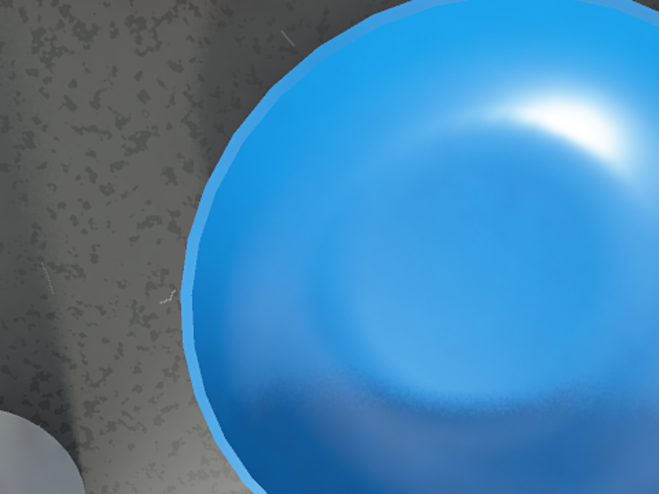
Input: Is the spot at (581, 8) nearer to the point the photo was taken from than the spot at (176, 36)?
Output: yes
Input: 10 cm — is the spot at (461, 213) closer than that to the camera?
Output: no
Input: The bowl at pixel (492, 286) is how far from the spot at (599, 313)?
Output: approx 3.6 cm
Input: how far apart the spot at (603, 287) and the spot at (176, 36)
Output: I'd say 14.9 cm.
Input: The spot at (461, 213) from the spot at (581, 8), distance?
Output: roughly 6.7 cm
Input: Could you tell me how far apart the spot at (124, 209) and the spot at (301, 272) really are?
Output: My estimate is 5.8 cm.
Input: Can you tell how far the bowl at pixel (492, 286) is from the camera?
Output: The bowl at pixel (492, 286) sits about 22.1 cm away.
